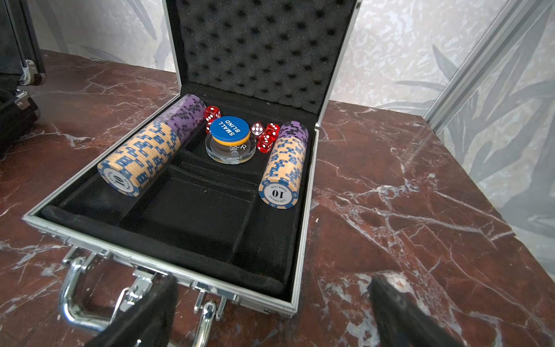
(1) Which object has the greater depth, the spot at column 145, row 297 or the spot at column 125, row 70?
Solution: It would be the spot at column 125, row 70.
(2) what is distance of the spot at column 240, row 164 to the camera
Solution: That's 24.1 cm.
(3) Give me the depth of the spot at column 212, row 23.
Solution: About 22.9 cm from the camera.
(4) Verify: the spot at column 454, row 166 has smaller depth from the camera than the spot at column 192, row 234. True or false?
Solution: false
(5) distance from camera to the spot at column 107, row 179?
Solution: 18.3 cm from the camera.
